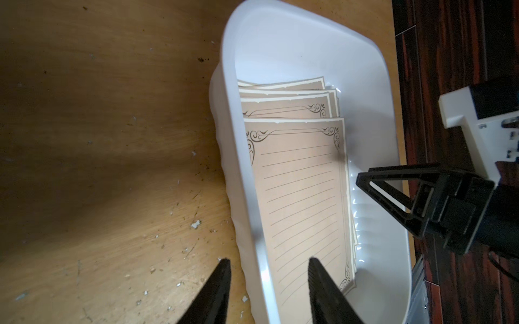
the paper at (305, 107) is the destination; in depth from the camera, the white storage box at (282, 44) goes farther
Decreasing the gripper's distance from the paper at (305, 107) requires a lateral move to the right.
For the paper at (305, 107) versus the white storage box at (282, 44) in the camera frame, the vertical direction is down.
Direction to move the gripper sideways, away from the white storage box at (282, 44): left.
